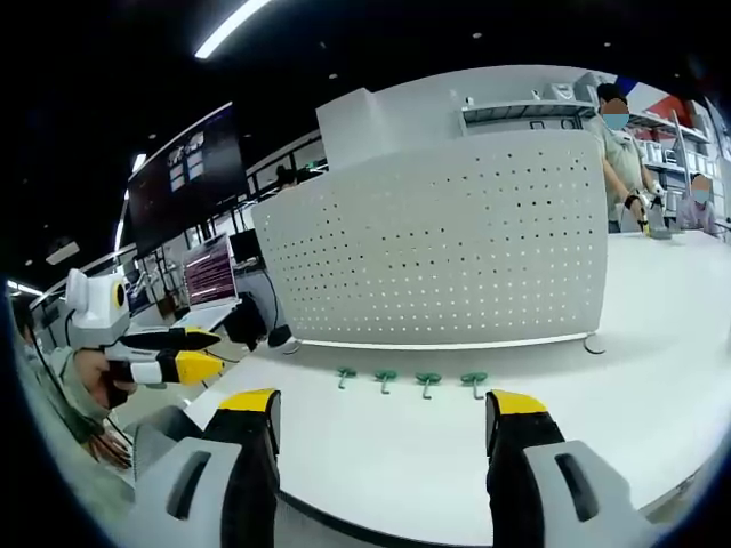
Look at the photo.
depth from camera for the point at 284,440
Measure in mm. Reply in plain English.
In camera coordinates, the point at 284,440 has a depth of 300 millimetres.
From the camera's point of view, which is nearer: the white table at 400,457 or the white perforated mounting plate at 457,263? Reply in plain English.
Of the white table at 400,457 and the white perforated mounting plate at 457,263, the lower depth value goes to the white table.
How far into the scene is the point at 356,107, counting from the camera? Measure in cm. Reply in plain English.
The point at 356,107 appears at a camera distance of 237.9 centimetres.
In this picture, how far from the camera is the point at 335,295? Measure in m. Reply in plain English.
The estimated depth of the point at 335,295 from the camera is 0.499 metres.
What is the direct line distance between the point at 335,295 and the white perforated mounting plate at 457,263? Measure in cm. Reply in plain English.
distance from the point at 335,295 to the white perforated mounting plate at 457,263 is roughly 25.6 centimetres
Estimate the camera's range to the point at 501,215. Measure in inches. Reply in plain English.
In camera coordinates, the point at 501,215 has a depth of 12.9 inches.
